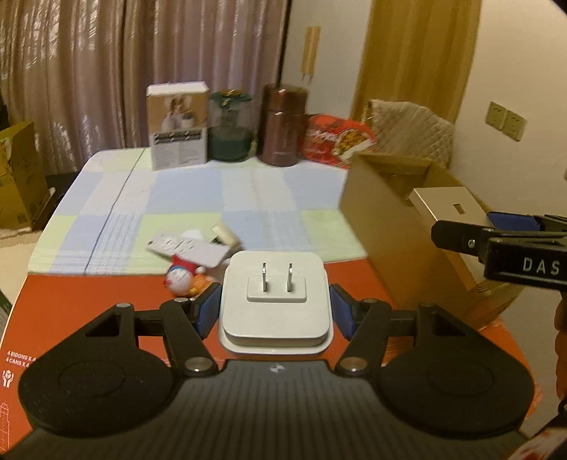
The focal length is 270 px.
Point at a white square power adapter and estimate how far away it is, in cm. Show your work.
Location: (276, 300)
Endpoints: (221, 301), (330, 304)
Span in pixels = √((330 − 221)² + (304 − 301)²) = 109 px
Physical span ≈ 5.3 cm
Distance from the camera = focal length × physical span ÷ span in pixels = 270 × 5.3 ÷ 109 = 13.1 cm
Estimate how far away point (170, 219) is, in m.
0.44
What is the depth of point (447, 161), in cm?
84.5
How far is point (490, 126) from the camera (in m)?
0.68
